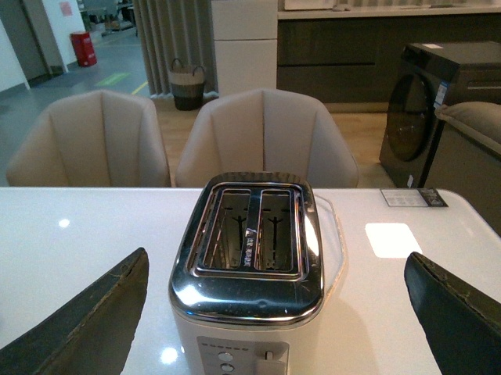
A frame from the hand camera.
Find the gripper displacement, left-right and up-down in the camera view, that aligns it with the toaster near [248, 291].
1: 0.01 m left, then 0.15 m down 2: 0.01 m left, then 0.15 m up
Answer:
1
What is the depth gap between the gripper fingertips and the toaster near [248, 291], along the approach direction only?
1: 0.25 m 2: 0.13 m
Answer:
2
